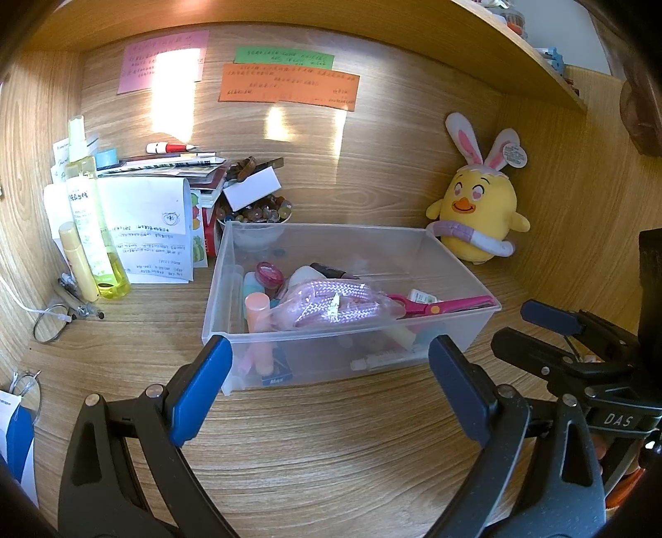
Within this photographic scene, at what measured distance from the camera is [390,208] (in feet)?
1.538

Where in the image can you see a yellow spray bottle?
(89, 215)

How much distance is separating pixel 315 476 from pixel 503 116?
635 mm

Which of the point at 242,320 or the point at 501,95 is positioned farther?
the point at 501,95

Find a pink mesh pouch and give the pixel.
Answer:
(335, 304)

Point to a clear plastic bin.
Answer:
(455,265)

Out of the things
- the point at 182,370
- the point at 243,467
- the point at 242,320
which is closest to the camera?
the point at 182,370

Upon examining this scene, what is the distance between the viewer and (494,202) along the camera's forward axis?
343mm

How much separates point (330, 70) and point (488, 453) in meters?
0.430

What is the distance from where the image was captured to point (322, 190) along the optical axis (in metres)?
0.413

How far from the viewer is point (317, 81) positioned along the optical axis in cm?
30.5

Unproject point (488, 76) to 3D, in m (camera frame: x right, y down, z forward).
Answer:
(0.289, -0.352, 0.297)

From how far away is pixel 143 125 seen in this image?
261 millimetres

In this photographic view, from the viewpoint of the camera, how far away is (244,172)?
28.4 cm

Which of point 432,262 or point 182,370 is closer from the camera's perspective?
point 182,370

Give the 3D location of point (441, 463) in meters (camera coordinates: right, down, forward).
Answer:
(0.089, 0.157, 0.145)

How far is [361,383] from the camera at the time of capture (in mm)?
210

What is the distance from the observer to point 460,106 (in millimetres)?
368

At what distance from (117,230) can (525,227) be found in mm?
558

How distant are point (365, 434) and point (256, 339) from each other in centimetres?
11.6
